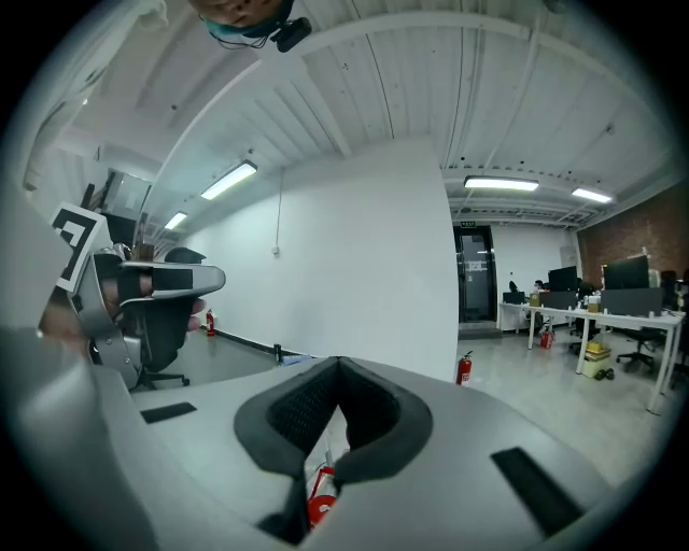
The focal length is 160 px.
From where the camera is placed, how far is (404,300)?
1.356m

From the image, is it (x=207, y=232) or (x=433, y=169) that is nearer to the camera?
(x=433, y=169)

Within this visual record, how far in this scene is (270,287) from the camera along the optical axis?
1.857 metres

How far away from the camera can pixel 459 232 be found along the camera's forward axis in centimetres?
340.7

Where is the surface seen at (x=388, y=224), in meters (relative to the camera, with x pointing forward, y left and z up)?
(1.439, -0.397, 0.491)

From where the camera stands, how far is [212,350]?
5.278 ft

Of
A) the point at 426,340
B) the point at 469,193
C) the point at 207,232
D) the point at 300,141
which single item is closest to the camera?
the point at 426,340

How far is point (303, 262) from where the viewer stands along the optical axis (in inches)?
67.55

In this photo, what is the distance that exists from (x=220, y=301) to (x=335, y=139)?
273.4 cm

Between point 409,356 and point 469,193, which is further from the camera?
point 469,193

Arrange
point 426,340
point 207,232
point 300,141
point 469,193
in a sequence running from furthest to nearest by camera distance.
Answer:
point 207,232 → point 469,193 → point 300,141 → point 426,340

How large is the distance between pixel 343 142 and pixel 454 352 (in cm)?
225.7

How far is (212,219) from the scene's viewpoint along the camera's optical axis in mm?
2508

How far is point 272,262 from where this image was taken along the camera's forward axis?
1868mm

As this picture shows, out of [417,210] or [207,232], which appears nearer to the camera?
[417,210]

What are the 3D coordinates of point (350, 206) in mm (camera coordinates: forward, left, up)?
(1570, -54, 724)

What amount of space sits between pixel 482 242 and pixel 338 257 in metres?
3.805

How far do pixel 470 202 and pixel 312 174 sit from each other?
2.808m

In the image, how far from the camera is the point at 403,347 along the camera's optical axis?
1.326 metres

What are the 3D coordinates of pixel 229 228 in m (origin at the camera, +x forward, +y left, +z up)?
(2.255, 1.860, 0.789)

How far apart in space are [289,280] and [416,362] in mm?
1522

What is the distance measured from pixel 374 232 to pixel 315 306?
92.1cm

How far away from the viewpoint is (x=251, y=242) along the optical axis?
2036 millimetres
